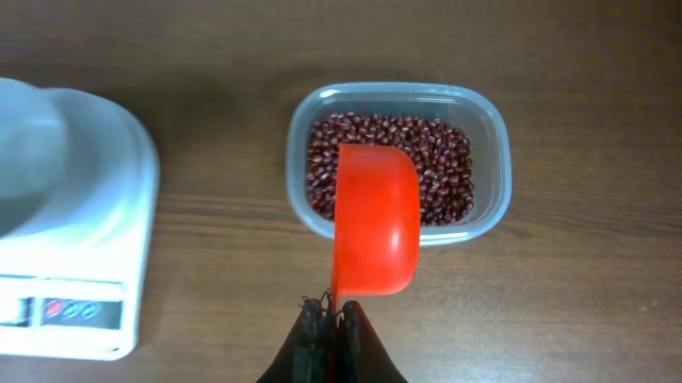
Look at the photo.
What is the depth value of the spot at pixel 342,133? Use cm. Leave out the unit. 27.5
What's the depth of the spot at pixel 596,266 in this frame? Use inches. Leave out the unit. 12.2
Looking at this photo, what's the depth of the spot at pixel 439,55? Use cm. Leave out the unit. 34.9
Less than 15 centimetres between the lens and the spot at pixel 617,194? no
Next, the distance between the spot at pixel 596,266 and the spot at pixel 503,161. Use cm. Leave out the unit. 15.7
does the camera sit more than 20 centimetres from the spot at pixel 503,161 yes
